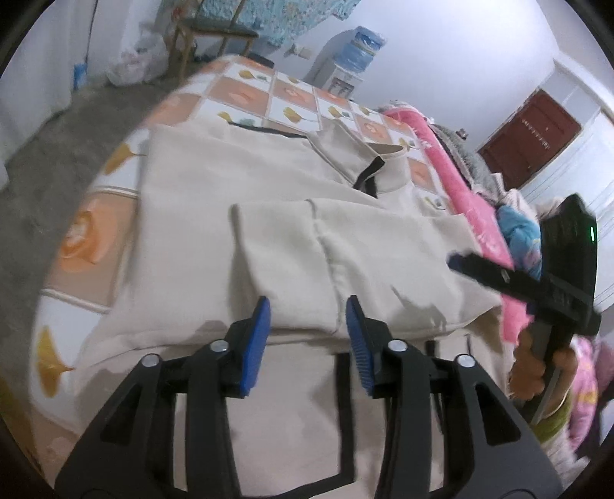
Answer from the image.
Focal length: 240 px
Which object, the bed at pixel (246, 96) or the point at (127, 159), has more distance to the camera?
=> The bed at pixel (246, 96) is further away.
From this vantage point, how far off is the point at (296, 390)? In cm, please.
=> Roughly 14.1 centimeters from the viewpoint.
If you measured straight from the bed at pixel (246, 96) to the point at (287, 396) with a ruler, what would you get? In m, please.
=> I'd say 0.387 meters.
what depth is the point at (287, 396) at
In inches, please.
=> The depth is 5.3 inches.
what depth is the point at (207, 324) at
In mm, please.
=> The camera is 136 millimeters from the point at (207, 324).
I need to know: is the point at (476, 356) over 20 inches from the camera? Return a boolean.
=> False
